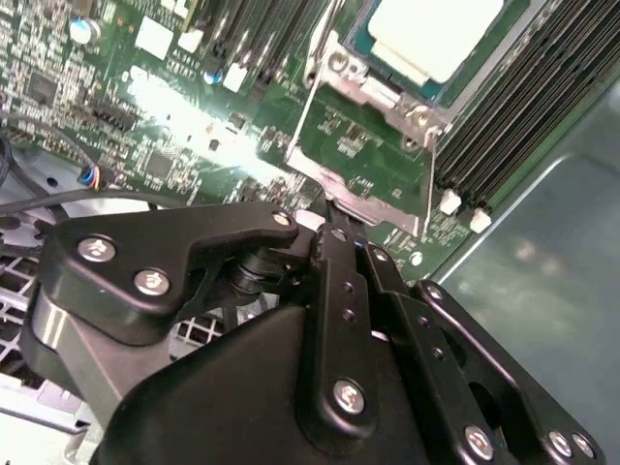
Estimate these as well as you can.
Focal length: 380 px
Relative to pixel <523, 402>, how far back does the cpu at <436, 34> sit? 7.1 cm.
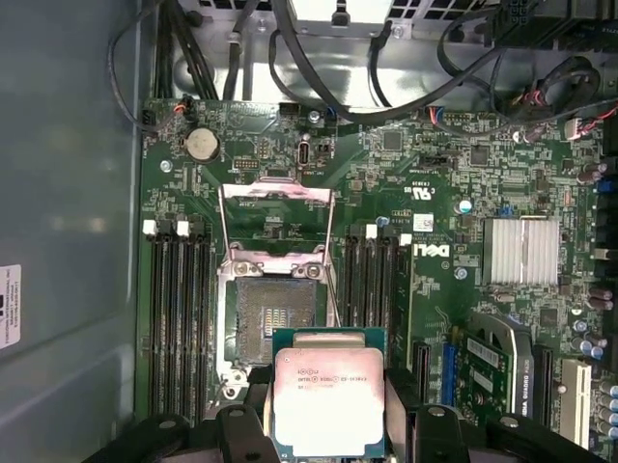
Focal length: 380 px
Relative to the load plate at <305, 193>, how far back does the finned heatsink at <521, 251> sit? 4.0 cm.
